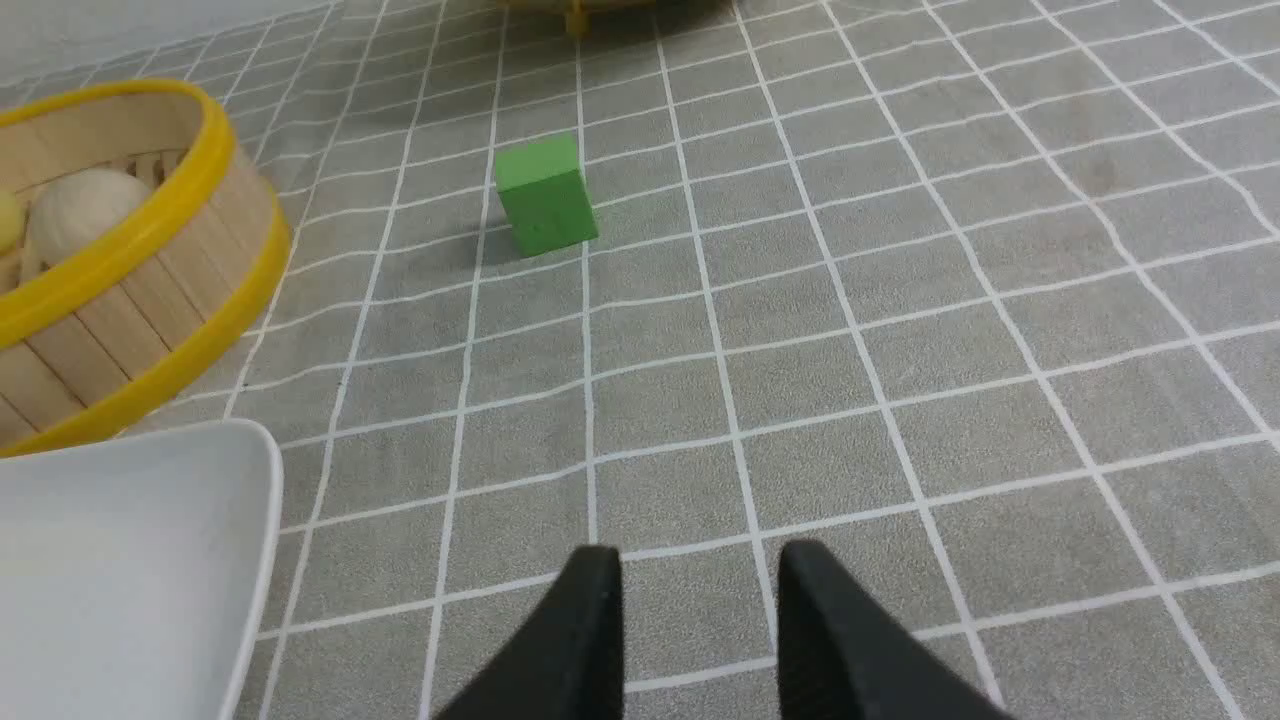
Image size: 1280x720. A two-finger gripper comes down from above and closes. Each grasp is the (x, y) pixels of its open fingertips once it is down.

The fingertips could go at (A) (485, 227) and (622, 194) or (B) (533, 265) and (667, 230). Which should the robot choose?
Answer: A

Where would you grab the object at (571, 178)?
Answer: [[491, 228], [615, 194]]

